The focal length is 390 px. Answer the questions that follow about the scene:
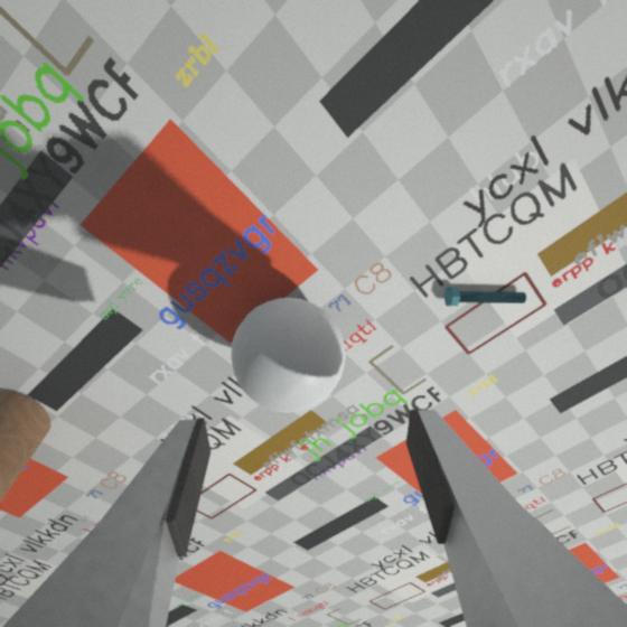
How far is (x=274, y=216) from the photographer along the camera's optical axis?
14.2 centimetres

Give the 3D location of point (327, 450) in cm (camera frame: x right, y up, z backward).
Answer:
(0.8, -7.4, -20.9)

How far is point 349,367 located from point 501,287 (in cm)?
7.4

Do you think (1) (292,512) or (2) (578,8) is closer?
(2) (578,8)

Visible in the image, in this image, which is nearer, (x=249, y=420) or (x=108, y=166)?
(x=108, y=166)

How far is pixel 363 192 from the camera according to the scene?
13.9cm

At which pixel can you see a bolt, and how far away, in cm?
[482,297], 15.8 cm

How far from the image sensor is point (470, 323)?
0.171 metres

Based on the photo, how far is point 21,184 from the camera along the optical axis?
5.19 inches

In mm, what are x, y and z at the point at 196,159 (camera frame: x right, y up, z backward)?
(-39, 52, -131)

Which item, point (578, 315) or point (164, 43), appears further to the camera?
point (578, 315)

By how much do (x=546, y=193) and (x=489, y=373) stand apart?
8.5cm

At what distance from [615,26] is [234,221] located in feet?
0.438

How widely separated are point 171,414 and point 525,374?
17.3 centimetres

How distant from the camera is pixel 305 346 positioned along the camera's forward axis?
0.420 feet

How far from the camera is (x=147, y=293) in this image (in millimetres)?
155

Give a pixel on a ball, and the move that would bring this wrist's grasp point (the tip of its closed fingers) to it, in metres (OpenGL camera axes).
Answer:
(288, 355), offset (-0.007, 0.022, -0.007)

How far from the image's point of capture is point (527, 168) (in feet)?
0.453

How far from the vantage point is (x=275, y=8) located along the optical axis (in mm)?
111
